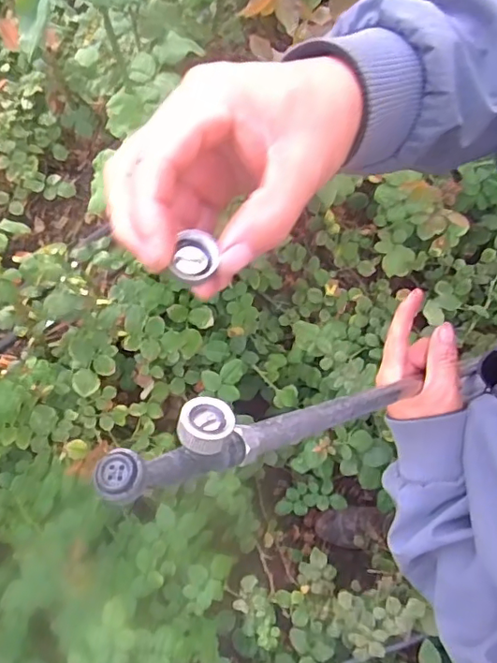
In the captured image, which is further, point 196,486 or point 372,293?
point 372,293

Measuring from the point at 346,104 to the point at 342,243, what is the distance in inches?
33.29

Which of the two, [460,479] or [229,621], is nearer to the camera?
[460,479]

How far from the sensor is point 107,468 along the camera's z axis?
198 millimetres

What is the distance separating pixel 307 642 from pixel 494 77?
1.013m

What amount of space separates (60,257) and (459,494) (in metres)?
0.644

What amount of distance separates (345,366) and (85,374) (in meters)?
0.449

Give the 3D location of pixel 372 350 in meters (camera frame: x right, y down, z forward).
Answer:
(0.238, 0.037, 1.036)

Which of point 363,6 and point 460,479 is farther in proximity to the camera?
point 460,479

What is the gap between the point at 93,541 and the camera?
0.898 metres

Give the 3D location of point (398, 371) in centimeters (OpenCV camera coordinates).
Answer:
(12.2, 3.2, 44.1)

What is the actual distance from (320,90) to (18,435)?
0.789m

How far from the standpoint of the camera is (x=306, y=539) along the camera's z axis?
1264 millimetres

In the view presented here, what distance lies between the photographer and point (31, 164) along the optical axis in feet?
3.653

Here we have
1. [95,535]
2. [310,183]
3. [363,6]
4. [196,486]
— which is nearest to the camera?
[310,183]

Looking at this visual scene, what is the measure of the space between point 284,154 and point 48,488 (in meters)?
0.849

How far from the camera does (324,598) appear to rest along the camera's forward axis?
1027mm

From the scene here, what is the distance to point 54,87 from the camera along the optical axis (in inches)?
40.46

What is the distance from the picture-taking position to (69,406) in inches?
37.29

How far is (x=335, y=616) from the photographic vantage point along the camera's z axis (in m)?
0.993

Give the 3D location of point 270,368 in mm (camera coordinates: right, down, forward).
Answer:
(44, 72, 1062)

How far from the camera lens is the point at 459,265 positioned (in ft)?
3.457

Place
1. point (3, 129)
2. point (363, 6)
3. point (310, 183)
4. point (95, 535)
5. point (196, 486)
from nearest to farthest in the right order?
point (310, 183) → point (363, 6) → point (95, 535) → point (196, 486) → point (3, 129)
